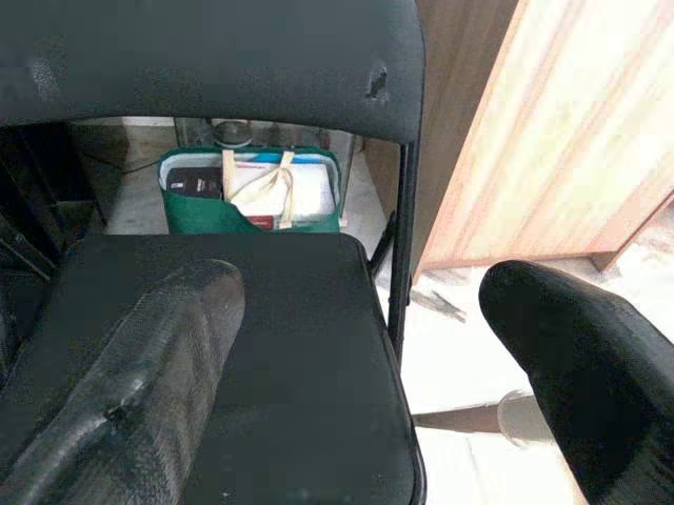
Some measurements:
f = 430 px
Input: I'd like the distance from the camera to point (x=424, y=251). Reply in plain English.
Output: The camera is 96.8 cm from point (x=424, y=251).
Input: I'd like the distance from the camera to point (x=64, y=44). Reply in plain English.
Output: The camera is 35.3 cm from point (x=64, y=44).
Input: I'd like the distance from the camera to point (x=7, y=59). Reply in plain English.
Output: The camera is 34.8 cm from point (x=7, y=59).
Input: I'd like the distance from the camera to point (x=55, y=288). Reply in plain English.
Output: The camera is 47.5 cm from point (x=55, y=288).
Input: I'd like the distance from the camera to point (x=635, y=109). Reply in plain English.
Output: The camera is 76.8 cm from point (x=635, y=109).
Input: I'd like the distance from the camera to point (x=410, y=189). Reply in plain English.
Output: The camera is 46.7 cm from point (x=410, y=189).
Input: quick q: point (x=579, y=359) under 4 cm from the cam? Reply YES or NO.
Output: NO.
